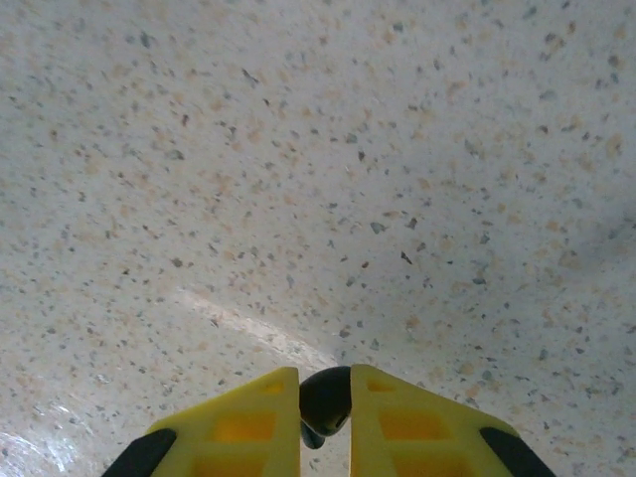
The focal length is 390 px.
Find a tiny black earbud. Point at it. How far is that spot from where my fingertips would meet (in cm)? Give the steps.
Where the fingertips would meet: pixel (325, 387), depth ≈ 9.3 cm
Tiny black earbud: pixel (324, 397), depth ≈ 9.1 cm
Ahead = object depth − fingertip depth = 9.1 − 9.3 = -0.2 cm
Right of the fingertips ≈ 0.0 cm
Down from the fingertips ≈ 0.1 cm
Total distance = √(ahead² + right² + down²) = √((-0.2)² + 0.0² + 0.1²) = 0.2 cm
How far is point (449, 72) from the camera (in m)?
0.102
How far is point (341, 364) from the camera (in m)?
0.123
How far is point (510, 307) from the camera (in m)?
0.106
